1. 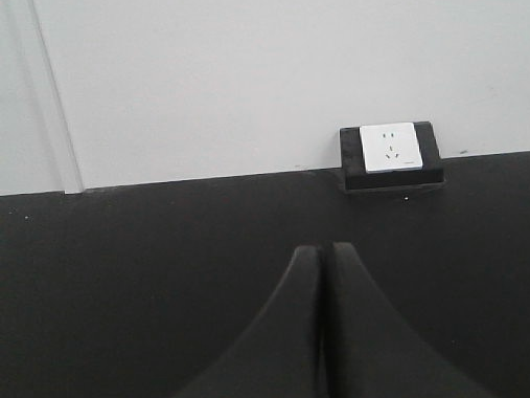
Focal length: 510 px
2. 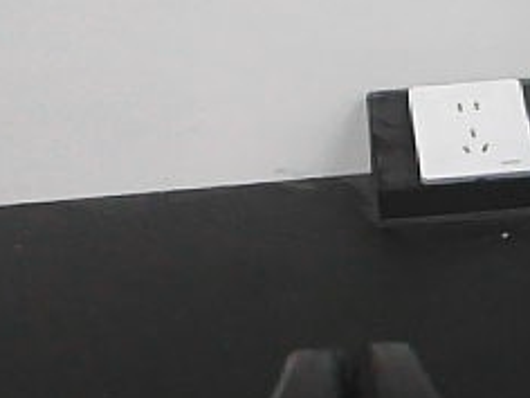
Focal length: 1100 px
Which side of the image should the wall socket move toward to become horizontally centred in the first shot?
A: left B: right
A
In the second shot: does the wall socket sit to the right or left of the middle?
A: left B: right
B
